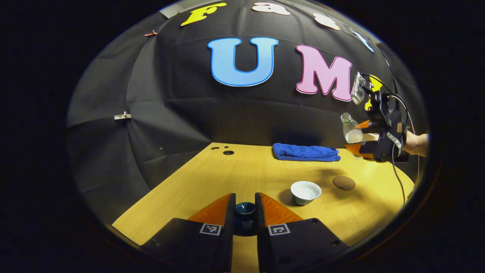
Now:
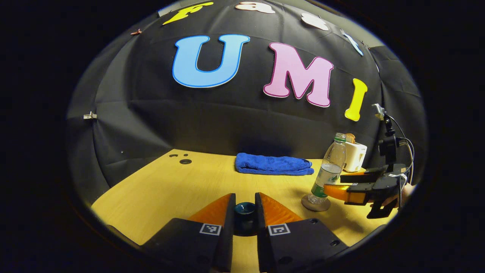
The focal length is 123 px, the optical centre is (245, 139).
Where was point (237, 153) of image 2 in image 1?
[273, 144]
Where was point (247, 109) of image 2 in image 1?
[283, 104]
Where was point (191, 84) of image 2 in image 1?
[232, 83]
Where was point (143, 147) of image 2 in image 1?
[182, 142]
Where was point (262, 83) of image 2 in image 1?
[294, 82]
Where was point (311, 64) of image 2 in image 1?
[333, 64]
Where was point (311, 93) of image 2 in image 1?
[335, 89]
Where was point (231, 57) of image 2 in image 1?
[265, 59]
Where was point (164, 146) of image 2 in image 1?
[204, 140]
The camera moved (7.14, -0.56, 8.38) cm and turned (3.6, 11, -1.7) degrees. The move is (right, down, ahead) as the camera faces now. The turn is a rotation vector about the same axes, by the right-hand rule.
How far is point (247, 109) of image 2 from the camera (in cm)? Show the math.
Same point in image 1: (283, 104)
Lens distortion: too large to triangulate
Depth by eye: about 52.0 cm
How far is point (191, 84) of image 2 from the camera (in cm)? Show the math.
Same point in image 1: (232, 83)
Lens distortion: too large to triangulate
Depth by eye: about 43.4 cm
